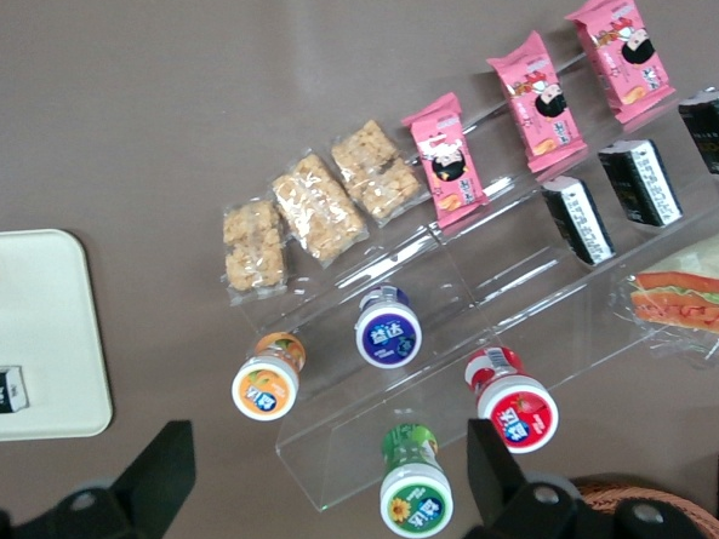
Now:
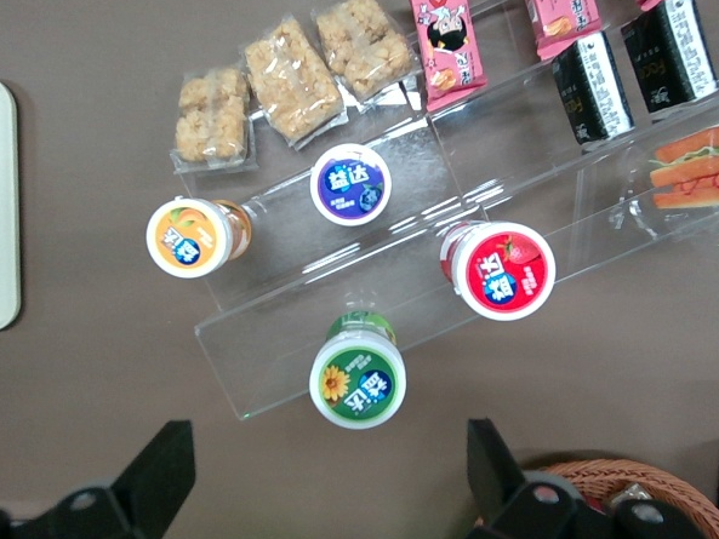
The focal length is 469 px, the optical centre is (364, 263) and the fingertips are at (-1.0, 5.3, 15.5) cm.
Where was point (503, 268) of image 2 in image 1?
[518, 417]
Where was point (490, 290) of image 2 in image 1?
[509, 433]
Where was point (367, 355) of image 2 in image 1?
[422, 488]
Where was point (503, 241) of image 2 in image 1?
[516, 399]
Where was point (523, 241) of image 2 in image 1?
[531, 397]
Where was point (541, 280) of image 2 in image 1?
[547, 422]
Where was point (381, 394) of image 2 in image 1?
[435, 513]
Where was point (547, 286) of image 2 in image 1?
[553, 425]
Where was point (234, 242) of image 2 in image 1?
[299, 381]
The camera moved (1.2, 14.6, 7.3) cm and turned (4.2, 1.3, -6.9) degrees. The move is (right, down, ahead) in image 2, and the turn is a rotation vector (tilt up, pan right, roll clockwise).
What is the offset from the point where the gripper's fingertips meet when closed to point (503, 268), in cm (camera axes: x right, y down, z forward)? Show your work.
Match in image 1: (518, 417)
Lens distortion: small
Corrected for the turn = (518, 417) rotated by (-4.2, -1.3, 6.9) degrees = (488, 472)
Parallax in y = 472 - 268 = 204 px
Pixels from centre = 472 - 263 = 209 px
Depth = (focal length * move down - pixels from centre * move ahead) / parallax = (469 * 14.6 - 209 * 7.3) / 204 = (6847.4 - 1525.7) / 204 = 5321.7 / 204 = 26.1 cm
Right of the camera = (x - centre x) * depth / focal length = (503 - 364) * 26.1 / 469 = 7.7 cm
Down from the camera = (y - centre y) * depth / focal length = (268 - 263) * 26.1 / 469 = 0.3 cm
Offset = (right, down, depth) - fingertips = (7.7, 0.3, 26.1) - (-1.0, 5.3, 15.5) = (8.7, -5.0, 10.6) cm
Would the fingertips close on that exact spot? no
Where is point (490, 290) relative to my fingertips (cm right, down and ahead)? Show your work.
Match in image 1: (509, 433)
Lens distortion: small
Corrected for the turn = (509, 433) rotated by (-4.2, -1.3, 6.9) degrees = (478, 488)
Parallax in y = 488 - 290 = 198 px
Pixels from centre = 488 - 263 = 225 px
Depth = (focal length * move down - pixels from centre * move ahead) / parallax = (469 * 14.6 - 225 * 7.3) / 198 = (6847.4 - 1642.5) / 198 = 5204.9 / 198 = 26.3 cm
Right of the camera = (x - centre x) * depth / focal length = (490 - 364) * 26.3 / 469 = 7.1 cm
Down from the camera = (y - centre y) * depth / focal length = (290 - 263) * 26.3 / 469 = 1.5 cm
Offset = (right, down, depth) - fingertips = (7.1, 1.5, 26.3) - (-1.0, 5.3, 15.5) = (8.1, -3.8, 10.8) cm
Would the fingertips close on that exact spot? no
